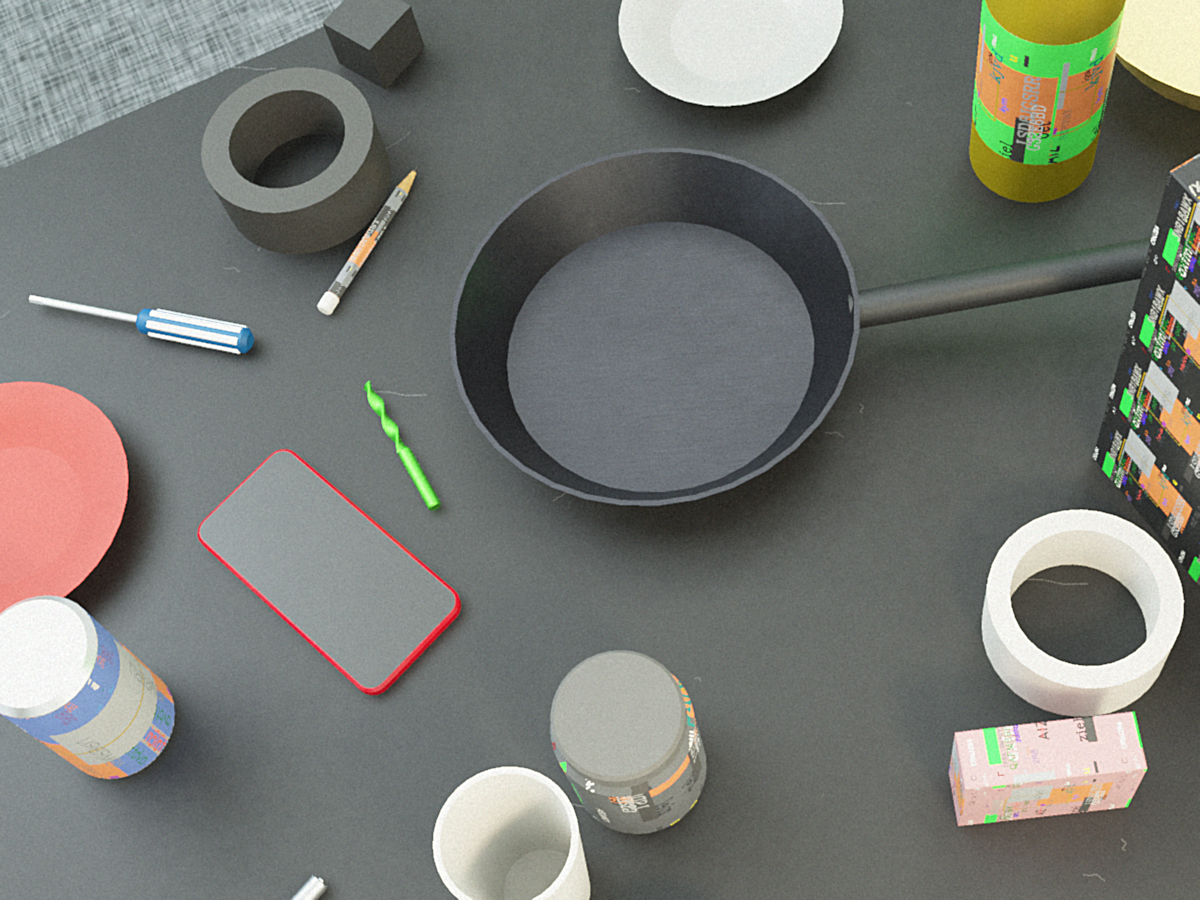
Q: camera to the pencil at [366, 245] distance pls
A. 74.5 cm
B. 168.3 cm
C. 112.0 cm
A: C. 112.0 cm
Q: How far do you reckon the pencil at [366, 245] is from the block at [374, 38]?
A. 9.8 cm
B. 6.7 cm
C. 4.6 cm
D. 14.2 cm
A: D. 14.2 cm
Q: Report the depth value at the block at [374, 38].
A. 115.0 cm
B. 310.6 cm
C. 510.3 cm
D. 189.0 cm
A: A. 115.0 cm
Q: Can you tell how far point [253, 18] is from the camera?
A. 784.7 cm
B. 1535.7 cm
C. 204.9 cm
D. 400.9 cm
A: C. 204.9 cm
Q: What is the direct line distance between point [438, 781] and point [253, 18]?
A. 522.9 cm
B. 262.3 cm
C. 131.6 cm
A: C. 131.6 cm
